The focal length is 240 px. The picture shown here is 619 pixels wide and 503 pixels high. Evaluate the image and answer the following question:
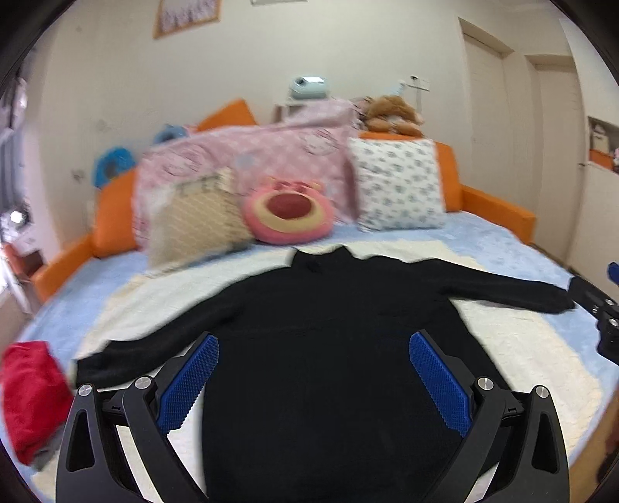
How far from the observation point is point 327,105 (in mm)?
971

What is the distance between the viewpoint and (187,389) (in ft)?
0.253

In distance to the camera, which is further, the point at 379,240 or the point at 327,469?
the point at 379,240

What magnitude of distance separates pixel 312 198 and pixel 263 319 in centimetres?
53.7

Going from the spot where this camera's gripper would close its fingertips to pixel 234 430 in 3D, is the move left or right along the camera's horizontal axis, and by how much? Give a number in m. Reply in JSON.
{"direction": "left", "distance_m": 0.108}

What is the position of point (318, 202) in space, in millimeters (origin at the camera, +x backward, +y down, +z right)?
(-862, -239, 23)

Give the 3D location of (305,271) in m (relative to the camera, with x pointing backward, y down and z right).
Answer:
(-0.653, 0.012, -0.018)

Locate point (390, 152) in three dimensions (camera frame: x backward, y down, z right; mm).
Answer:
(-855, -468, 320)

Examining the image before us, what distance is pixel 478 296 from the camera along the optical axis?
462mm

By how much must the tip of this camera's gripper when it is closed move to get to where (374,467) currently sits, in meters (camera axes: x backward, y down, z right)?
(-0.075, 0.209, 0.076)

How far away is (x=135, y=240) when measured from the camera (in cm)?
87.8

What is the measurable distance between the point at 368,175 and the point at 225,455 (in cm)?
95.9

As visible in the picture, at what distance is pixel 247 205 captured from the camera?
0.857 meters

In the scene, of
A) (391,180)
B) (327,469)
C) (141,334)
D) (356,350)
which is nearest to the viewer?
(327,469)

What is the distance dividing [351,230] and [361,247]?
21.3cm

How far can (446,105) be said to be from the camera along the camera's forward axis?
114.9 cm

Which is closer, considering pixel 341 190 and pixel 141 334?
pixel 141 334

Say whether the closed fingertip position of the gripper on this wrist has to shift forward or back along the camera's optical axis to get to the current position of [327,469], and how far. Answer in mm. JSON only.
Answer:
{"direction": "forward", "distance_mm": 81}

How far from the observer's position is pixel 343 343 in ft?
1.291

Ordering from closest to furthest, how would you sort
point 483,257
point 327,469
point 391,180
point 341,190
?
point 327,469
point 483,257
point 391,180
point 341,190

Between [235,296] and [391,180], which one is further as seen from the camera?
[391,180]

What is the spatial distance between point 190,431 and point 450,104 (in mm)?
1991

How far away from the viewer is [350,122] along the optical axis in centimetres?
103.0

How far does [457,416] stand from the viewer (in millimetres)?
60

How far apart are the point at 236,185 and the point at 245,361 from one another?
2.521 ft

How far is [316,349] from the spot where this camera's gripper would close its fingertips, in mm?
275

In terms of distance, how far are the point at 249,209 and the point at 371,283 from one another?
1.739ft
